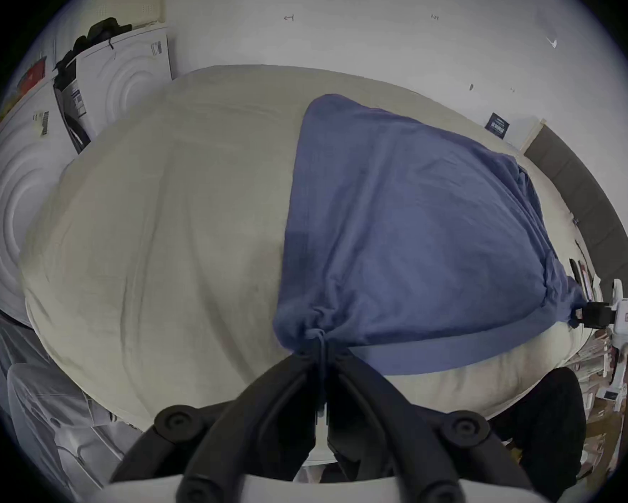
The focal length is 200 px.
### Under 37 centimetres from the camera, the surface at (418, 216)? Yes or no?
Yes.

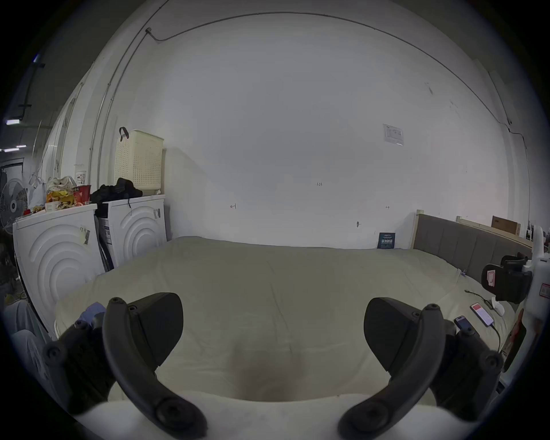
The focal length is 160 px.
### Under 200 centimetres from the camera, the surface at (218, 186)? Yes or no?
Yes.

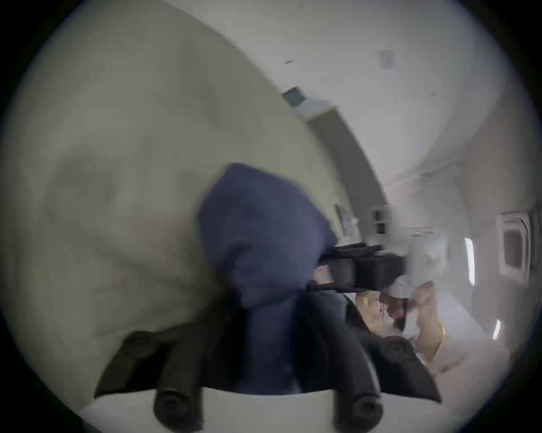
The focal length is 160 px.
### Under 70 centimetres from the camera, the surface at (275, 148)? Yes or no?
Yes.

